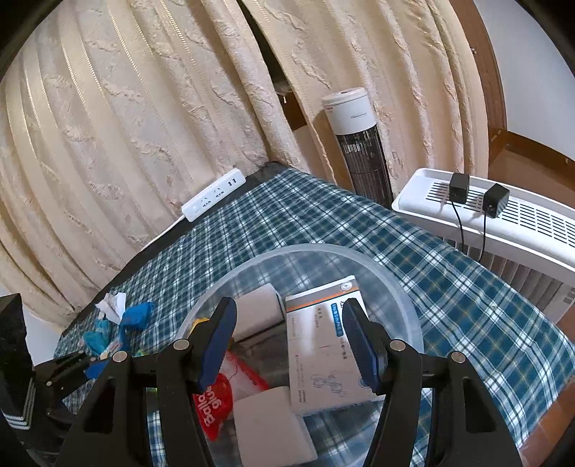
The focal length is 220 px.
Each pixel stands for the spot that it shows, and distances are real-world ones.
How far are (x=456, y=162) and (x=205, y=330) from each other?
105.7 cm

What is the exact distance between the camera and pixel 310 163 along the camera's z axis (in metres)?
0.578

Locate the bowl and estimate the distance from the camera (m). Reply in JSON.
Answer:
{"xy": [395, 284], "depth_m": 0.144}

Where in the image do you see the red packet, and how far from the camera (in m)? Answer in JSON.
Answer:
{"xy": [216, 402], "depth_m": 0.138}

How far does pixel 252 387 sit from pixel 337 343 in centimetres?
7.6

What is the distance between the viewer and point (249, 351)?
18.7 cm

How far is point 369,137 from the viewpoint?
1.573 feet

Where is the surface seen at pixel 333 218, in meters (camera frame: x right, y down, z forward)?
(0.059, -0.032, 0.282)

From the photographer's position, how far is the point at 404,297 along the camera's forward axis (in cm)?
13.4

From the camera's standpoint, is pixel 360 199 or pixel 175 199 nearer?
pixel 360 199

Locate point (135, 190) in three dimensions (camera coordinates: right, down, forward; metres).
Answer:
(-0.400, -0.138, 0.468)

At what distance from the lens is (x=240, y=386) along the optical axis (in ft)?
0.470

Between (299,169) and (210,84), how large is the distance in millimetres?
328

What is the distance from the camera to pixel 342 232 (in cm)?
25.5

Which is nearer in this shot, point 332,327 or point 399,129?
point 332,327

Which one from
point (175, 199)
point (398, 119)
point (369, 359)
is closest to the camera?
point (369, 359)

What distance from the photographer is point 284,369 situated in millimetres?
161

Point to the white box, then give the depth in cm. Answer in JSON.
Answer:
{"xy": [323, 345], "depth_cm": 14.0}

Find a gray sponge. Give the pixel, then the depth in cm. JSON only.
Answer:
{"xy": [270, 428], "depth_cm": 10.4}

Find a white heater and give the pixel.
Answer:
(503,230)

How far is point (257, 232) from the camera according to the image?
33.9cm

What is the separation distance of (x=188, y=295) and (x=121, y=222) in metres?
0.388
